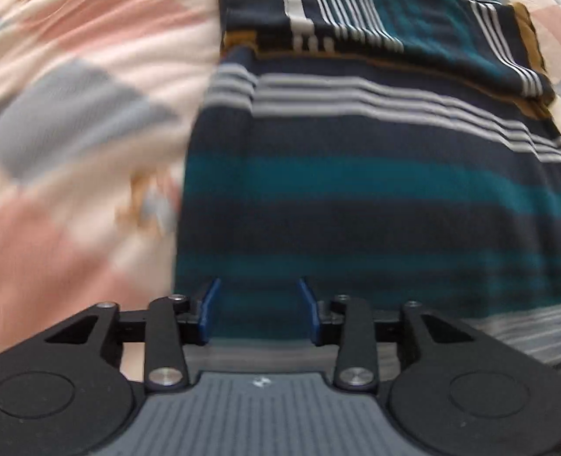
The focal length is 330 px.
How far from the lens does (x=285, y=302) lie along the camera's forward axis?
0.208 metres

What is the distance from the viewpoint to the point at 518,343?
0.225m

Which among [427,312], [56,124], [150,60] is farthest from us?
[150,60]

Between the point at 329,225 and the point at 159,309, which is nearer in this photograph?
the point at 159,309

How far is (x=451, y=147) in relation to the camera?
23.8cm

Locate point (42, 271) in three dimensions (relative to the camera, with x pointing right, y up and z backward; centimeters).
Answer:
(-16.7, -3.4, -18.5)

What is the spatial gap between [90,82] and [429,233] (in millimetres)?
300

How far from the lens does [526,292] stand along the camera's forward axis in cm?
23.2

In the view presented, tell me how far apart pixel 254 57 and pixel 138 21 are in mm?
138

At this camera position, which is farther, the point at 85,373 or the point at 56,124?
the point at 56,124

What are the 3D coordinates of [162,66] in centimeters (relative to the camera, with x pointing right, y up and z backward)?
(-10.0, 13.6, -23.9)

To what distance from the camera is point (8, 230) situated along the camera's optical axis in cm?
18.1

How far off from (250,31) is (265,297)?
218 millimetres

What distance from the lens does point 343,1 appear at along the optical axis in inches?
10.53

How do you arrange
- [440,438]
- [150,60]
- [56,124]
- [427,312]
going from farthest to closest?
[150,60] → [56,124] → [427,312] → [440,438]

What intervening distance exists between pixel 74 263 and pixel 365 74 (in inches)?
10.68

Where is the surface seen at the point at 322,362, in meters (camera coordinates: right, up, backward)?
(0.029, -0.090, -0.204)

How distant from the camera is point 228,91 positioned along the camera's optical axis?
221 mm

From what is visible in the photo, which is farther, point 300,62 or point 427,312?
point 300,62

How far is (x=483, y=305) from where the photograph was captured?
8.78 inches

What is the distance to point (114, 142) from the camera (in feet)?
0.692

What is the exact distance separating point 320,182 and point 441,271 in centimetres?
11.3

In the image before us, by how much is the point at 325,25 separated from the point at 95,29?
229 mm
